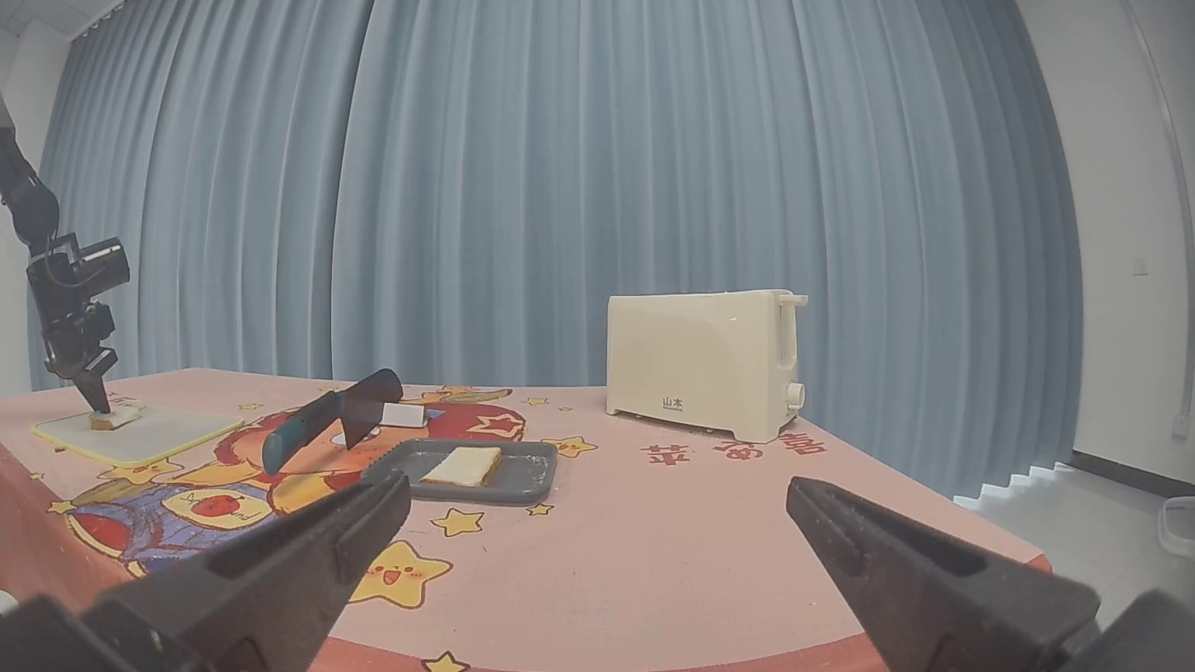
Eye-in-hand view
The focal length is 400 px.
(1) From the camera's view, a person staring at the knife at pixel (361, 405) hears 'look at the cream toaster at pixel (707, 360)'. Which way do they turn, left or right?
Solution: right
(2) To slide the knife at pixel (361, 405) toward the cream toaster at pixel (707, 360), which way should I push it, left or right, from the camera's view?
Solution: right
